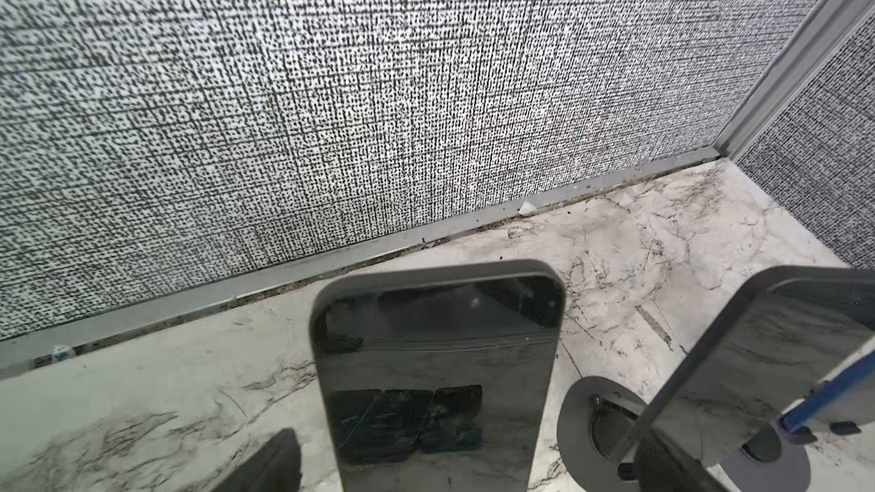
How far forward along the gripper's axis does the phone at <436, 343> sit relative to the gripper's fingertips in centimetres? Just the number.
1.3
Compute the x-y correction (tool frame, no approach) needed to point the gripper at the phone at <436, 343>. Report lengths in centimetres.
left: 0.7, up: 2.4
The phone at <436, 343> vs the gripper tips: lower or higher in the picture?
higher
